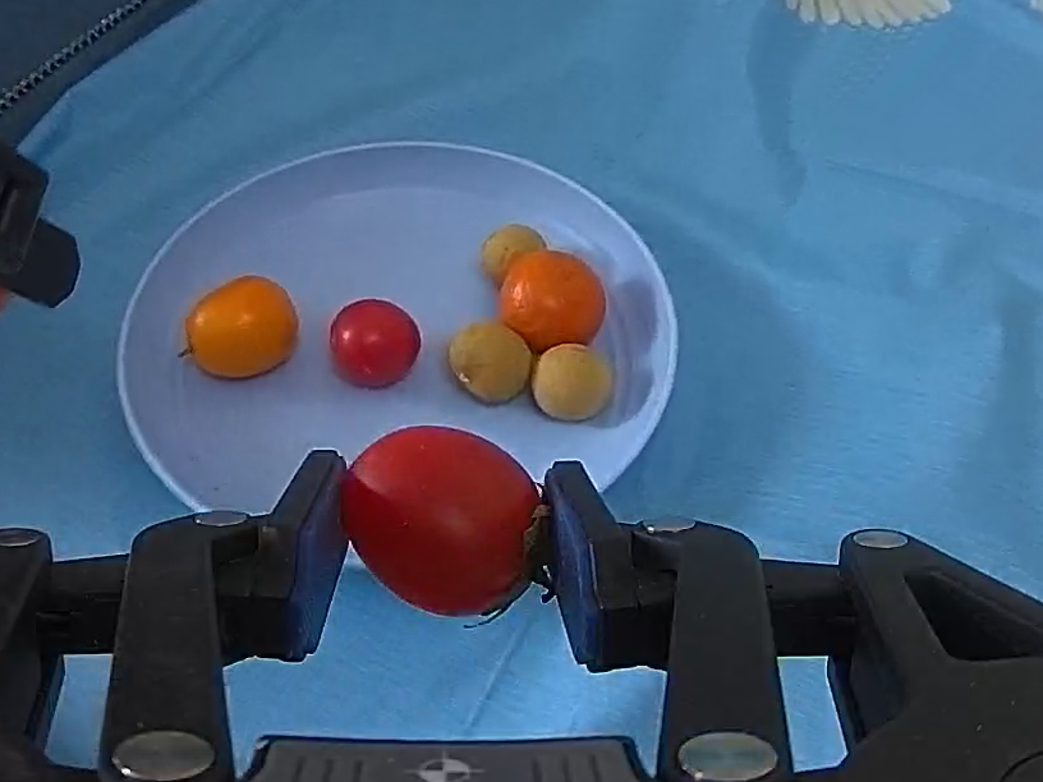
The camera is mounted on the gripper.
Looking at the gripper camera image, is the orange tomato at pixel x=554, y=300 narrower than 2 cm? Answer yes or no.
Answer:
no
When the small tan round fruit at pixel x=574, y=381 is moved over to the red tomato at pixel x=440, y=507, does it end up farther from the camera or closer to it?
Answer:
closer
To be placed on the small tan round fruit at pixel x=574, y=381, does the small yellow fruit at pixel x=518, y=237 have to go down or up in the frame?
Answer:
down
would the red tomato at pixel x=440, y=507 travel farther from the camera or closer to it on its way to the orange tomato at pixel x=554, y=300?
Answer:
farther
